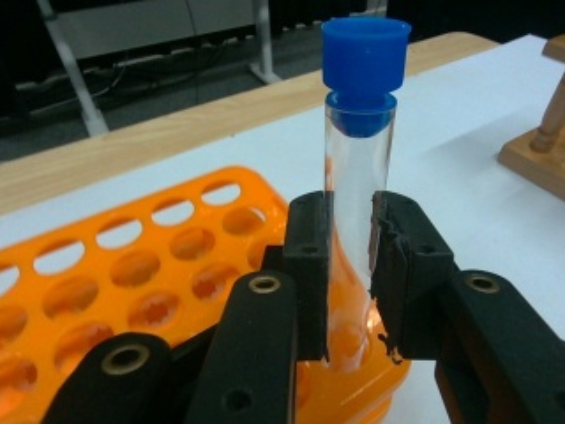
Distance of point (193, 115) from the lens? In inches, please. Around 14.4 inches.
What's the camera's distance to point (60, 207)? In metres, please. Depth: 0.246 metres.
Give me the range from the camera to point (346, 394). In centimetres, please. Approximately 11.0 centimetres.
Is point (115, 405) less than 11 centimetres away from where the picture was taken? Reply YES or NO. YES.
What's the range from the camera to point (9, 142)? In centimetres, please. Around 149.3 centimetres.
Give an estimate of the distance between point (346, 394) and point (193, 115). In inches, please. 12.2 inches or so.
